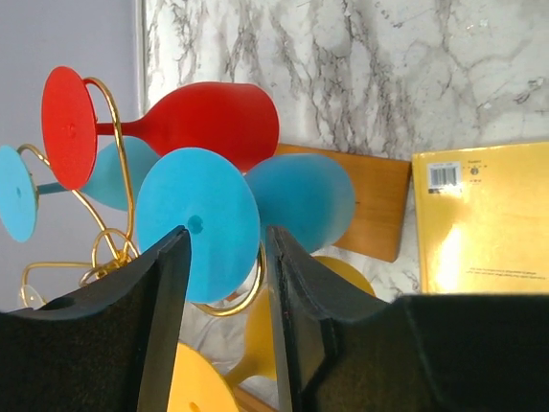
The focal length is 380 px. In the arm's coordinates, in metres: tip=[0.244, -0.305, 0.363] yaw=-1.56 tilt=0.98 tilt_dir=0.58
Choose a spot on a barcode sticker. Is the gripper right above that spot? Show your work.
Barcode sticker: pixel (444, 174)
Going straight down, the gripper lands at: (243, 229)
Offset right in the picture ≈ 0.015 m
Offset up in the picture ≈ 0.006 m
Picture right, in the arm's axes = (cos(yaw), sin(yaw)) = (cos(-1.56), sin(-1.56)) = (0.011, -1.000)
Picture up, in the arm's axes = (-sin(yaw), cos(yaw)) = (1.000, 0.011)
Move = offset right × picture right + offset up × picture up = 0.015 × (0.011, -1.000) + 0.006 × (1.000, 0.011) = (0.006, -0.015) m
Goal = tip + move = (0.244, -0.305) + (0.006, -0.015) = (0.250, -0.320) m
Length of the move = √(0.006² + (-0.015)²) = 0.016 m
Lined up (within 0.02 m)? 0.016 < 0.02, so yes
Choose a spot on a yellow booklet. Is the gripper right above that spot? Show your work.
Yellow booklet: pixel (482, 198)
Going straight down, the gripper lands at: (243, 229)
Offset right in the picture ≈ 0.052 m
Offset up in the picture ≈ -0.018 m, after correcting for the viewing angle (in raw pixels, the point is above the landing spot)
Picture right, in the arm's axes = (cos(yaw), sin(yaw)) = (cos(-1.56), sin(-1.56)) = (0.011, -1.000)
Picture up, in the arm's axes = (-sin(yaw), cos(yaw)) = (1.000, 0.011)
Move = offset right × picture right + offset up × picture up = 0.052 × (0.011, -1.000) + (-0.018) × (1.000, 0.011) = (-0.017, -0.052) m
Goal = tip + move = (0.244, -0.305) + (-0.017, -0.052) = (0.227, -0.357) m
Length of the move = √((-0.017)² + (-0.052)²) = 0.055 m
Lined up (within 0.02 m)? 0.055 ≥ 0.02, so no
